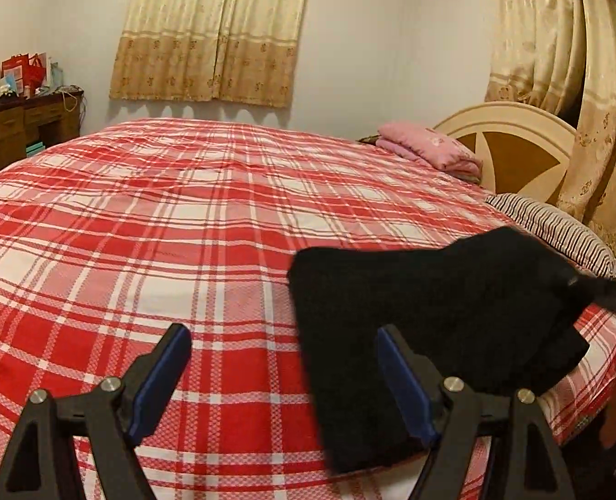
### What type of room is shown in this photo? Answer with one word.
Bedroom

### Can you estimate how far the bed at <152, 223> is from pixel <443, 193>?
approx. 0.83 metres

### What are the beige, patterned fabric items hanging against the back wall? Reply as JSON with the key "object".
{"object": "curtains"}

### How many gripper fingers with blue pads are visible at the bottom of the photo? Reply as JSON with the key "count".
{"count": 2}

